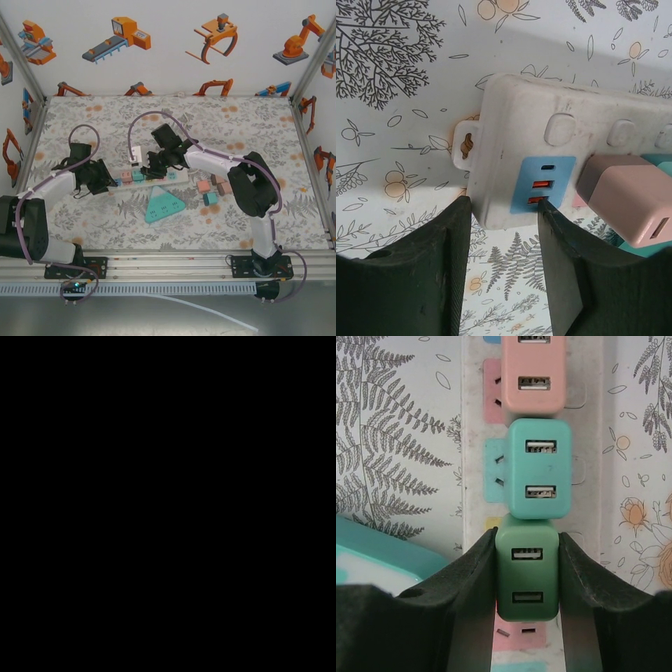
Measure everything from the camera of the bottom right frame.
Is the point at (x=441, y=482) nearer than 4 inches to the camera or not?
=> no
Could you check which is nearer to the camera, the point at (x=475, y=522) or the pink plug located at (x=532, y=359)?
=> pink plug located at (x=532, y=359)
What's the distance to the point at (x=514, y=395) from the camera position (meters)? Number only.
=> 0.118
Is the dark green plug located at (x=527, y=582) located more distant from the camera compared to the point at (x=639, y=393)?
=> no
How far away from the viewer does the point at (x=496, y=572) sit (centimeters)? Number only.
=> 11.3
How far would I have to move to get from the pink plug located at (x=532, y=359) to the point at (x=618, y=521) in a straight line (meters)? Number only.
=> 0.128
